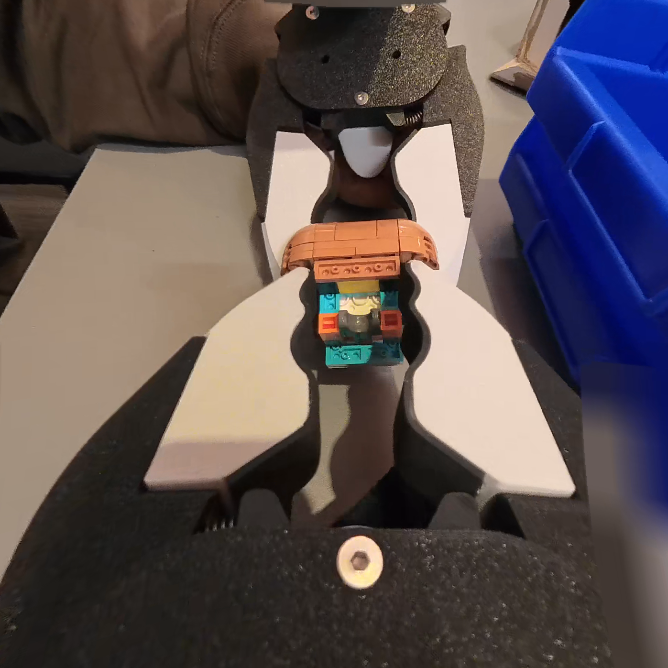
Which of the point at [235, 411] or the point at [12, 117] is the shorter distance from the camera? The point at [235, 411].
quick check: the point at [121, 451] or the point at [317, 204] closer to cam? The point at [121, 451].
Tell me the distance between the camera and the brick model at pixel [359, 284]. (in mm) No need to be exact. Say it as you would aloud. One hundred forty-one millimetres.
So how far away from us is the point at [151, 484] in this picture in mm? No need to be exact. Say it as you would aloud. Sixty-seven millimetres.
